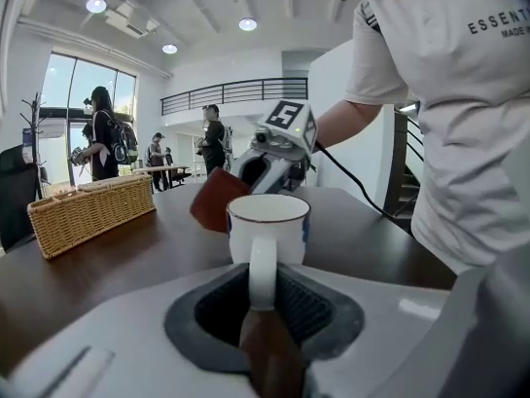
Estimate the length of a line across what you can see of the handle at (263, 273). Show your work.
Physical size ~ 1.9 cm
Opposite edges: (248, 272), (277, 274)
Apparent size = sqrt((277 - 248)**2 + (274 - 272)**2) = 29 px
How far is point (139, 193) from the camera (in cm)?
32.9
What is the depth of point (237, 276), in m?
0.084
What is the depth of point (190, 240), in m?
0.237
